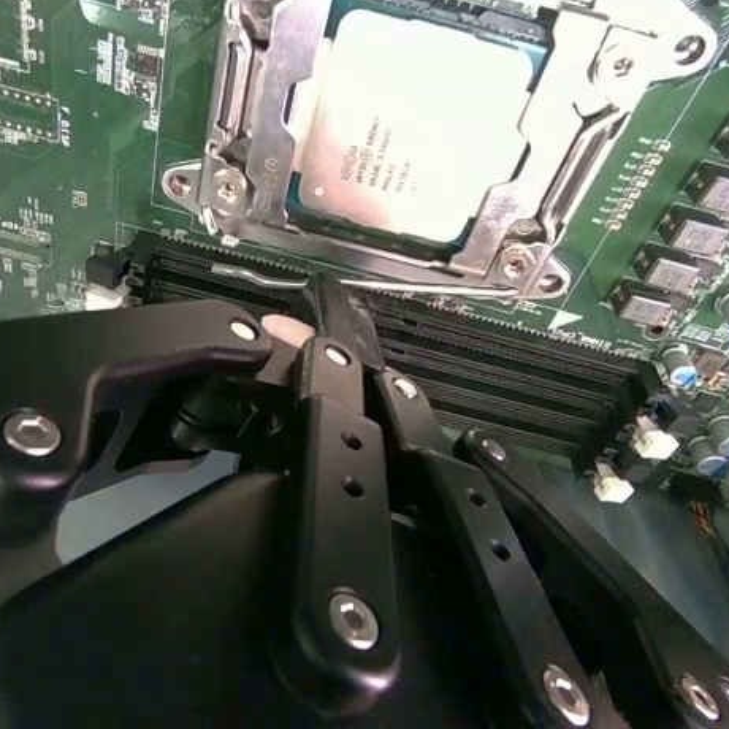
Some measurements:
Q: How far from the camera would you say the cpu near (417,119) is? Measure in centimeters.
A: 12.9 cm
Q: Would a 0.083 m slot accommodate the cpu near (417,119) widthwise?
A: yes
